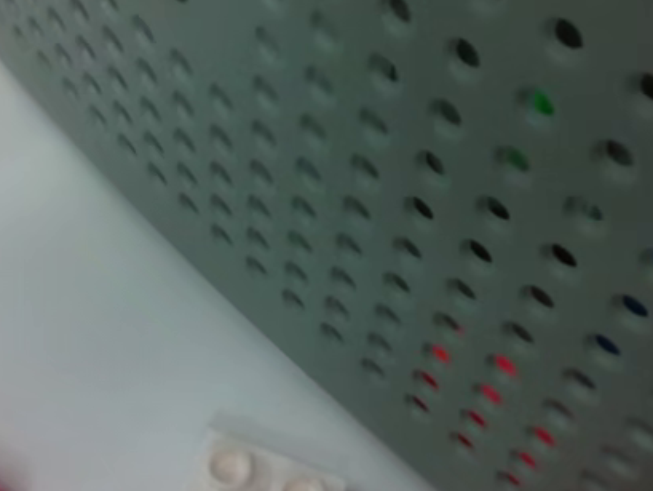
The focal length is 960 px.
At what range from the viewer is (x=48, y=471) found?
0.200 meters

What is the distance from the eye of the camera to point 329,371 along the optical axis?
19.4 centimetres

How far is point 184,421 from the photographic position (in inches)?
8.20

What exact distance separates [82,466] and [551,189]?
129 mm

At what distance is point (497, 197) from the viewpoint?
120 mm

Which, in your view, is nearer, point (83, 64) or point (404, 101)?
point (404, 101)

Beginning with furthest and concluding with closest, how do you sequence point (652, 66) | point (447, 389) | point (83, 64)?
point (83, 64) > point (447, 389) > point (652, 66)

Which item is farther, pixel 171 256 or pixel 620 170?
pixel 171 256

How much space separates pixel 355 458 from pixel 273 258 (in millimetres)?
53

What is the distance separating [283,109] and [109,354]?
95 millimetres

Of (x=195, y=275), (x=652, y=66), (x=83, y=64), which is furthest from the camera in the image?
(x=195, y=275)

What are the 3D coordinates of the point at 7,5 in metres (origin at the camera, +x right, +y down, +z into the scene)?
(-0.070, -0.053, 0.210)

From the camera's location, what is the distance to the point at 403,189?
0.134 m

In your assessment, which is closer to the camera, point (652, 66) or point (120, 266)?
point (652, 66)

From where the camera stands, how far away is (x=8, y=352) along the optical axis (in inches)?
8.42

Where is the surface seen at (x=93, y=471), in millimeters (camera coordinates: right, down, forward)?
(-48, 47, 201)

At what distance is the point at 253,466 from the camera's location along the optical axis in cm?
20.3

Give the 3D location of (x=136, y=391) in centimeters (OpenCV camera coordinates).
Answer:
(-4.2, 3.2, 21.1)

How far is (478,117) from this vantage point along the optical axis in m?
0.113

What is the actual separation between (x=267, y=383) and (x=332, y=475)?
0.025 metres

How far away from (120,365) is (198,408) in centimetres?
2.0

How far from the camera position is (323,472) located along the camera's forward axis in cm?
20.3

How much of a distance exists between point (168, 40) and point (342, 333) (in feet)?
0.200
